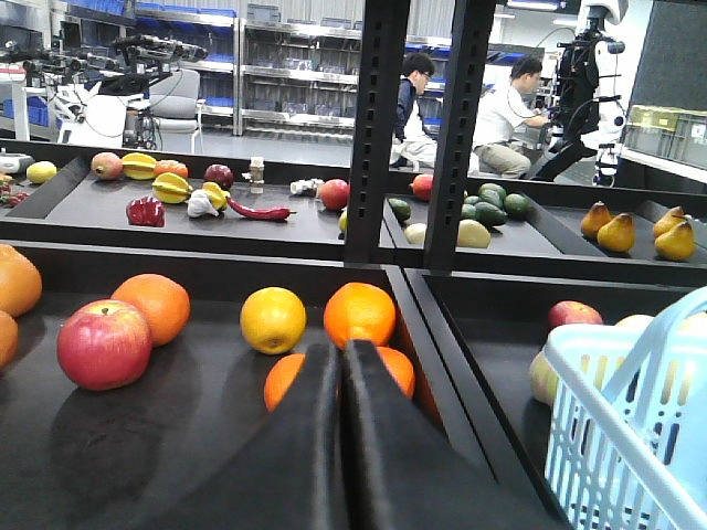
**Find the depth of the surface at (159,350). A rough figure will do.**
68 centimeters

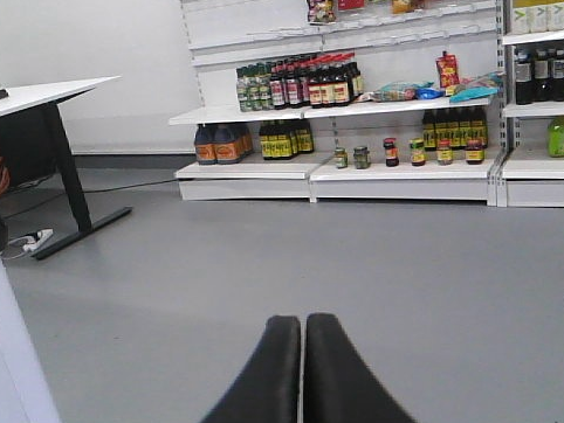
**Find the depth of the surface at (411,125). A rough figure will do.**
295 centimeters

